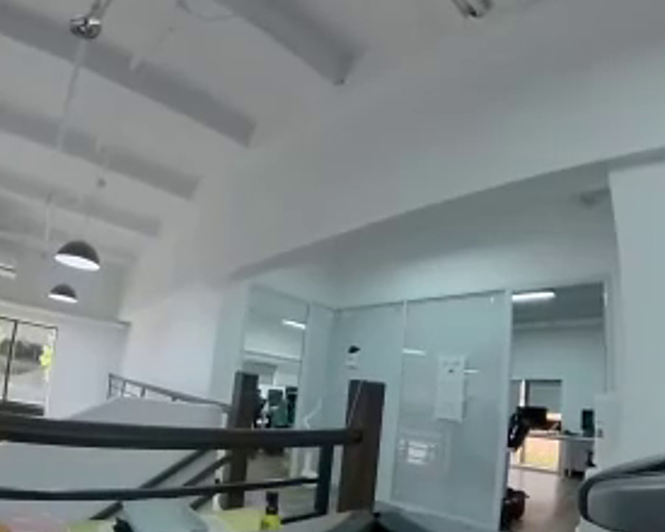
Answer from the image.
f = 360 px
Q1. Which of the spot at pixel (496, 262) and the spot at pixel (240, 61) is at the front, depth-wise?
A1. The spot at pixel (240, 61) is closer.

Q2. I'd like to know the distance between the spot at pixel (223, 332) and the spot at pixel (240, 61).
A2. Somewhere around 263 centimetres.

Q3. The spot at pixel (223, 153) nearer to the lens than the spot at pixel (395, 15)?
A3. no

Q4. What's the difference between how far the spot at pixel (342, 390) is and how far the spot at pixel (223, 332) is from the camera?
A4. Just about 69 centimetres.

